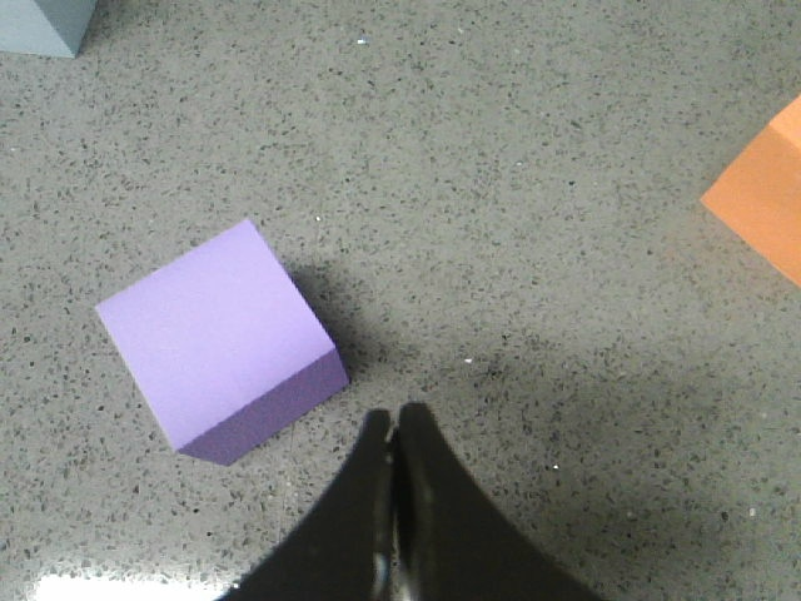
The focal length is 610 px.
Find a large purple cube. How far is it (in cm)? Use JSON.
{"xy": [229, 356], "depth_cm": 20.8}
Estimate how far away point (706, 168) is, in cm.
29.8
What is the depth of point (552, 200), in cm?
29.3
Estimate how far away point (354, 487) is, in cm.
8.6
